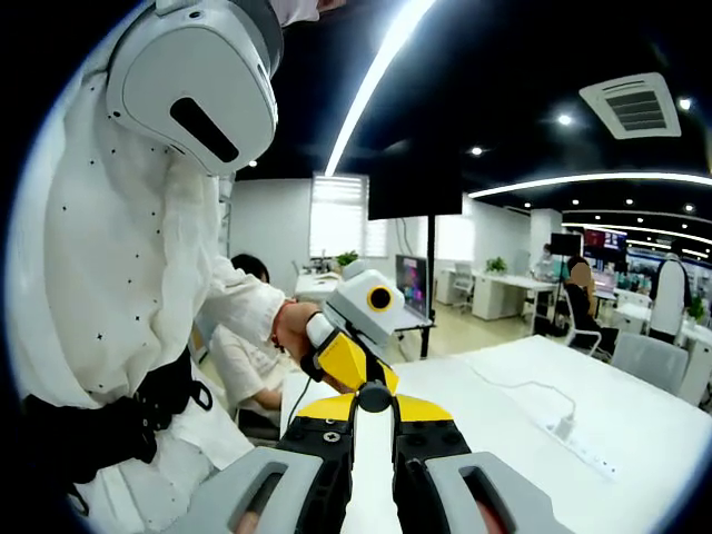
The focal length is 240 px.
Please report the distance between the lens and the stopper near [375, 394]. 11.0cm
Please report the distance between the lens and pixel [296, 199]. 413.9cm
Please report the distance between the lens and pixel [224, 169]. 14.5cm
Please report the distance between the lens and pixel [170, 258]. 13.9cm
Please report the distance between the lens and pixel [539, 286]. 293.1cm
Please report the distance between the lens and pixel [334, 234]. 447.2cm
